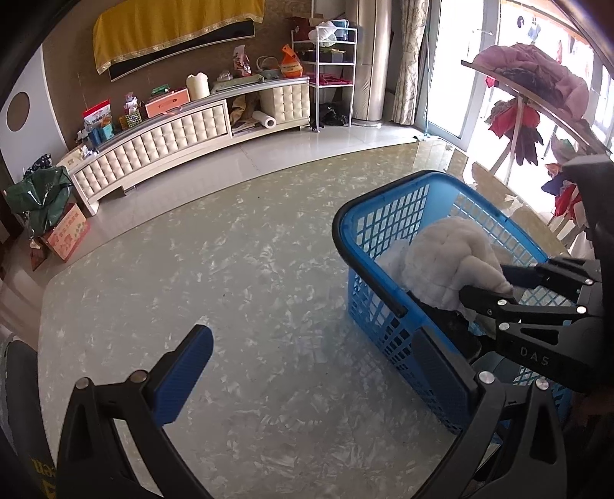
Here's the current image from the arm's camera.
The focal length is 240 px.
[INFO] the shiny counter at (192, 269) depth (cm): 30.2
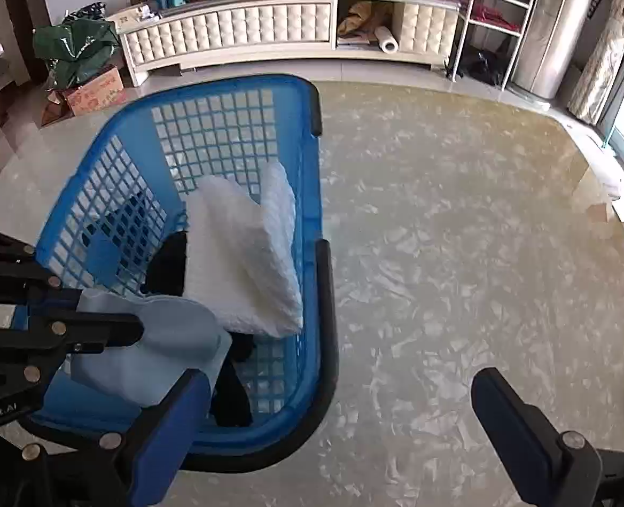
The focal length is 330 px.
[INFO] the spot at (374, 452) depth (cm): 21.0
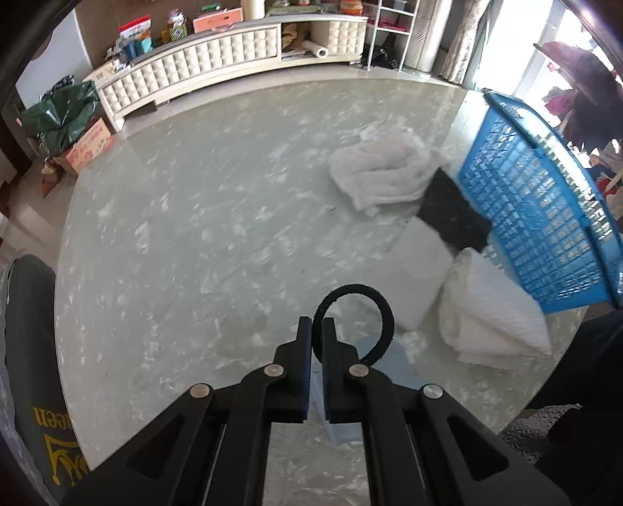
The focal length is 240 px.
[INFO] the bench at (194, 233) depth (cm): 21.2
